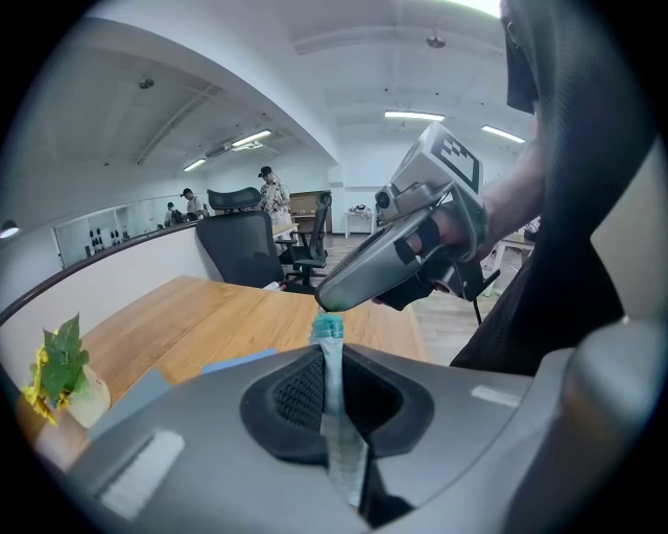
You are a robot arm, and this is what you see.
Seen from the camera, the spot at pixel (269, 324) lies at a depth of one foot.
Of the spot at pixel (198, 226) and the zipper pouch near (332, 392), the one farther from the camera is the spot at pixel (198, 226).
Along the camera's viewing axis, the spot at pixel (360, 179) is thirteen feet out.
